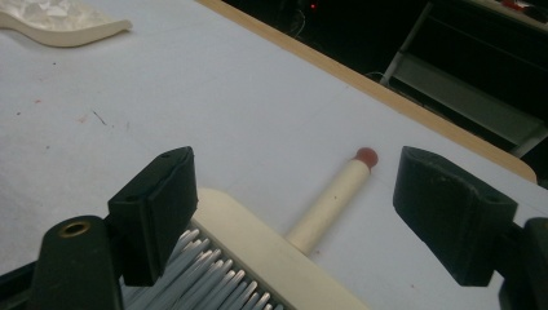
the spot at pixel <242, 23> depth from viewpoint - 20 inches
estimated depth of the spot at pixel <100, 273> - 2 inches
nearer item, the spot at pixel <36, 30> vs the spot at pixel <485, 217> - the spot at pixel <485, 217>
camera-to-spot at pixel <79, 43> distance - 12 inches
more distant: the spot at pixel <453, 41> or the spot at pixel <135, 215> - the spot at pixel <453, 41>
